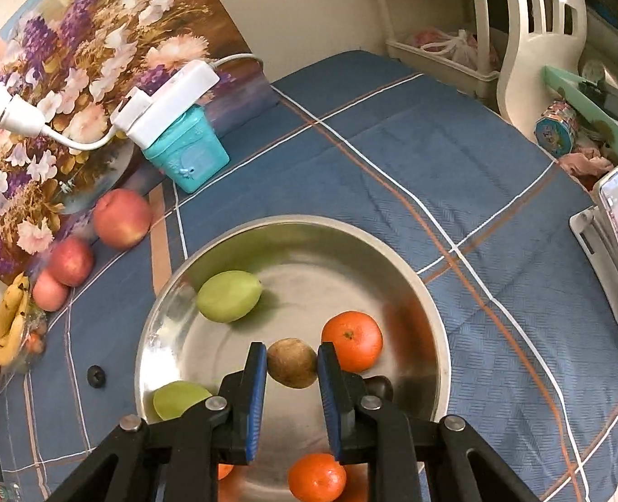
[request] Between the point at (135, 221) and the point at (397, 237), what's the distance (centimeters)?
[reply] 28.1 cm
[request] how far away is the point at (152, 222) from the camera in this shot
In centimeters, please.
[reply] 31.1 cm
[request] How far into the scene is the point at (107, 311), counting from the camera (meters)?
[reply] 0.262 m
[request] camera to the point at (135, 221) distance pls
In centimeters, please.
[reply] 28.1 cm
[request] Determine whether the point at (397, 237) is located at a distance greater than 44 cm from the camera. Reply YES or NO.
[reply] NO
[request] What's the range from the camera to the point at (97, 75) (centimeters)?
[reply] 22.0 cm
